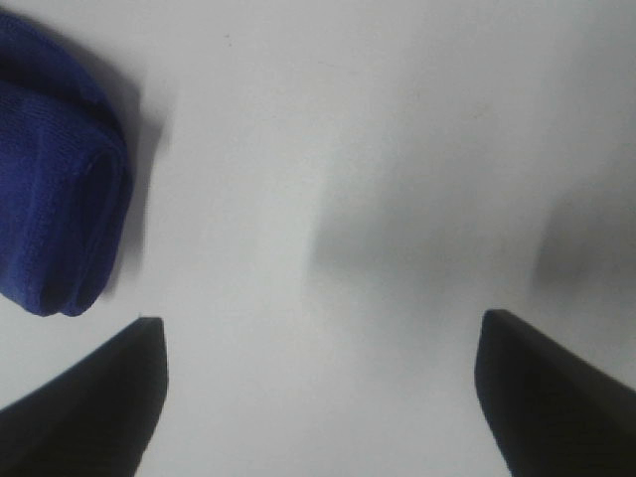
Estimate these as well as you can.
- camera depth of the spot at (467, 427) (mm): 169
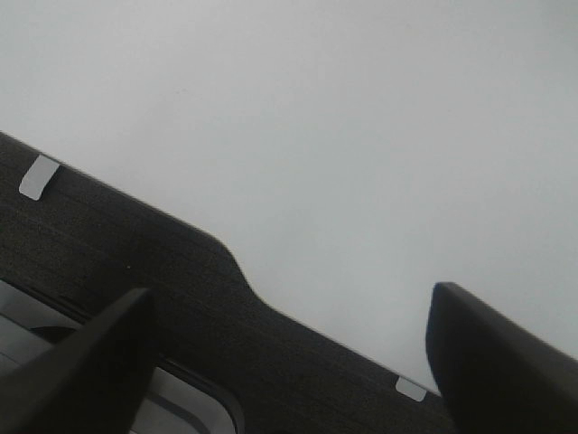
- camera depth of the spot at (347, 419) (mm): 985
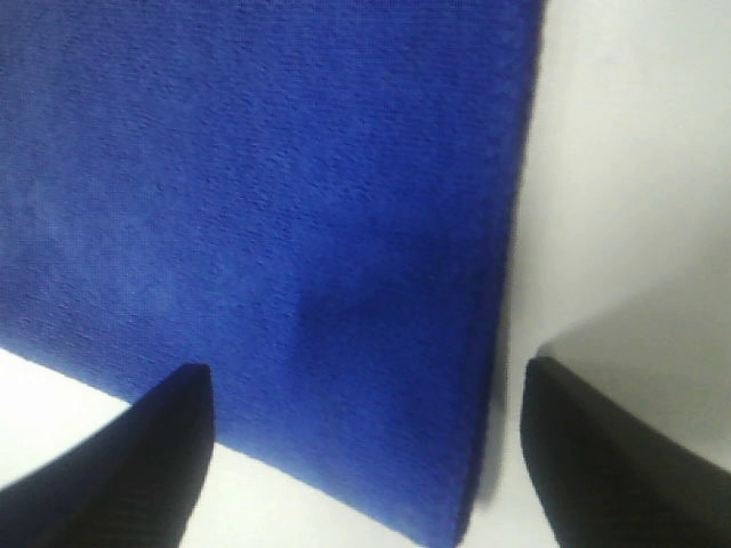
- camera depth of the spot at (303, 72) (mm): 120
